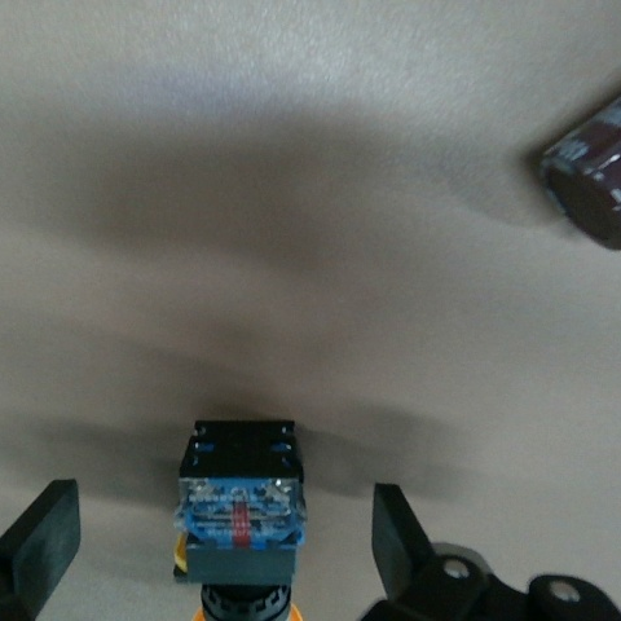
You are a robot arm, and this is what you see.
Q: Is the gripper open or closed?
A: It is open.
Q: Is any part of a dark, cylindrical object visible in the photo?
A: Yes, it is.
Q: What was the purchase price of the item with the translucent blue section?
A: The photo does not show what the item cost, so its price cannot be determined.
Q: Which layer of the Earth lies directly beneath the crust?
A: The mantle lies directly beneath the Earth's crust.
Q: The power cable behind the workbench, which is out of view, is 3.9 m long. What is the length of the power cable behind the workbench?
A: The power cable behind the workbench is 3.9 m long.
